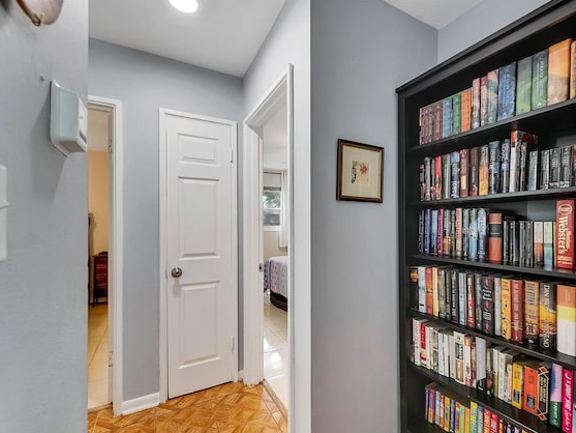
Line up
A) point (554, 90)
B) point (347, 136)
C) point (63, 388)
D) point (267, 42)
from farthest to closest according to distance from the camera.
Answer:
point (267, 42) > point (347, 136) > point (554, 90) > point (63, 388)

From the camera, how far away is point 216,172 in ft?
7.30

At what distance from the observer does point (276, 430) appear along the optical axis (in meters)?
1.77

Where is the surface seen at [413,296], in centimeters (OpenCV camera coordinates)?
(69, 44, 154)

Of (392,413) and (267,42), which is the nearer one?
(392,413)

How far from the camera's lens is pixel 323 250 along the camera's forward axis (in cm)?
133

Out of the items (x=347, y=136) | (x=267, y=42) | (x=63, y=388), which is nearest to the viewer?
(x=63, y=388)

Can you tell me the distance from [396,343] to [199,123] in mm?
1987

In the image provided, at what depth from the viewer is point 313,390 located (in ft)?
4.30

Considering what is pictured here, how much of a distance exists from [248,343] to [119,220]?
129cm

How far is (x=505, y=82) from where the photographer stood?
115cm

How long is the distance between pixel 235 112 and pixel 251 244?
1.06m

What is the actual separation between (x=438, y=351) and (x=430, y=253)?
49 cm

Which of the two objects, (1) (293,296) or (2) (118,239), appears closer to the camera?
(1) (293,296)

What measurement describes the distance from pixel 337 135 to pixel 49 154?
1111 mm

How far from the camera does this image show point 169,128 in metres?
2.09

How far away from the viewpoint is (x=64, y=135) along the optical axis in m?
0.55

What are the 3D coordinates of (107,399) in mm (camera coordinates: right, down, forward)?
(-1304, 1321, 2133)

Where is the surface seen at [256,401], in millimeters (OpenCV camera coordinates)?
(-217, 1321, 2058)

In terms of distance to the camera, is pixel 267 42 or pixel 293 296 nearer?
pixel 293 296

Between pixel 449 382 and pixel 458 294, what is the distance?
417mm

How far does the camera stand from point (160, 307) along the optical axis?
6.79ft

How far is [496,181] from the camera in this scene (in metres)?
1.20
